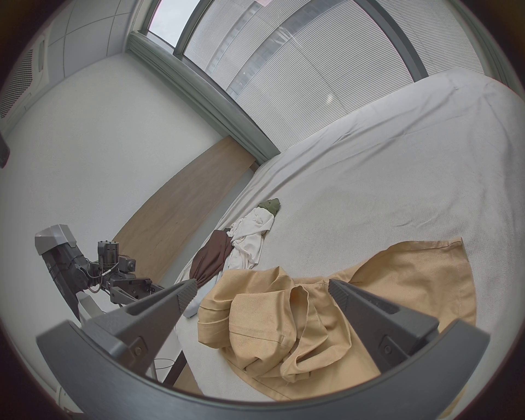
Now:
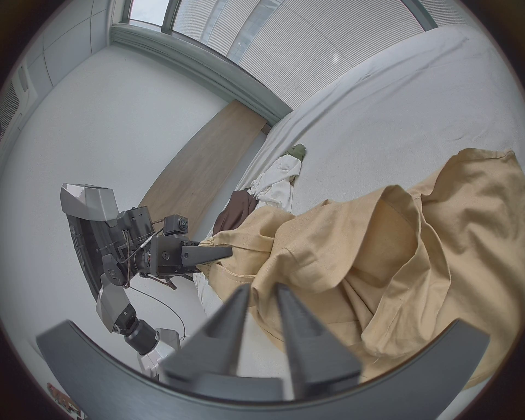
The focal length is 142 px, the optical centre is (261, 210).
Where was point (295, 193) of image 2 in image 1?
[264, 247]
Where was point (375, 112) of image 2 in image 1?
[341, 182]
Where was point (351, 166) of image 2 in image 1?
[309, 235]
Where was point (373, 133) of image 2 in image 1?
[334, 205]
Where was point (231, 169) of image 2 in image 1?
[216, 203]
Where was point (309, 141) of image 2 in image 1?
[285, 196]
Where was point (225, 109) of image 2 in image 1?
[218, 144]
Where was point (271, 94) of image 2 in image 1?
[262, 135]
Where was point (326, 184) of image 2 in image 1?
[288, 246]
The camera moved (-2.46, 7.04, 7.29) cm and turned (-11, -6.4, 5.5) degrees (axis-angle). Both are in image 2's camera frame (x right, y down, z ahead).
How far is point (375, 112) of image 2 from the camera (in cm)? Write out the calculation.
Match in image 1: (341, 182)
Lens distortion: too large to triangulate
Depth ≈ 24.4 cm
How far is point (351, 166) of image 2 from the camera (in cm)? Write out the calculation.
Match in image 1: (309, 235)
Lens distortion: too large to triangulate
Depth ≈ 24.6 cm
